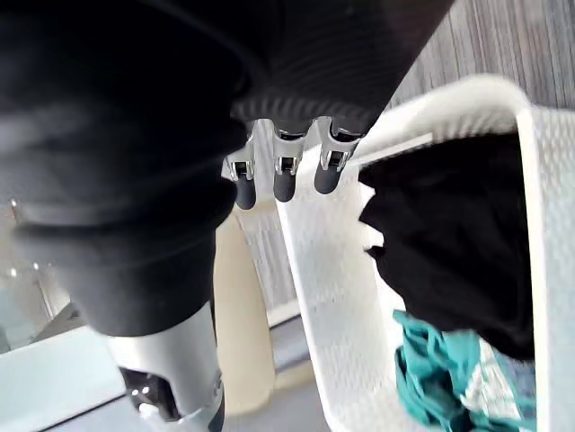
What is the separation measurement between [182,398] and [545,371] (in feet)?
0.817

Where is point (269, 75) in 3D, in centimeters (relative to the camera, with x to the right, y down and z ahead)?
(-0.2, -3.1, 5.5)

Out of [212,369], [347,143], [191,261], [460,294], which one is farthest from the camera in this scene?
[460,294]

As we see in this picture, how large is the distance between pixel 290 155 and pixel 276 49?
3.79 inches

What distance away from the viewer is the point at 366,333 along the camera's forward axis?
0.385 meters

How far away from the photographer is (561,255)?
178mm

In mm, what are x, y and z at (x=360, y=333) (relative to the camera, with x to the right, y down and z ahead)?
(113, 151, 383)

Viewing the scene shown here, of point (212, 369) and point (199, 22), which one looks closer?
point (199, 22)

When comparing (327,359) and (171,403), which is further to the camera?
(327,359)

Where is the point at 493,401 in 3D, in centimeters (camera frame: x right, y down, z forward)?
(21.0, 17.2, 26.2)

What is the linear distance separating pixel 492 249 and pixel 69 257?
296 mm

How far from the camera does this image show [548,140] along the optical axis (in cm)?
16.9

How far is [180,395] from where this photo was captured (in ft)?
0.242

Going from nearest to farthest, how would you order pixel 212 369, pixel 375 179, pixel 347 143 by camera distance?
pixel 212 369 → pixel 347 143 → pixel 375 179

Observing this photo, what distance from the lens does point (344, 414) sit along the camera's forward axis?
14.99 inches

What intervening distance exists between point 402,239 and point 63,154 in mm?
300

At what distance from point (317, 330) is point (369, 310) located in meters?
0.083

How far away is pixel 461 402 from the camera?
0.973 ft

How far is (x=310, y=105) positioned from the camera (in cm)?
6.8

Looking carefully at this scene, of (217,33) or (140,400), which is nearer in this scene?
(217,33)

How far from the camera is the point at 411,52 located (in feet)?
0.211

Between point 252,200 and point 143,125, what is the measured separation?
12.7cm

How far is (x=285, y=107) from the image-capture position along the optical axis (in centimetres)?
6.6
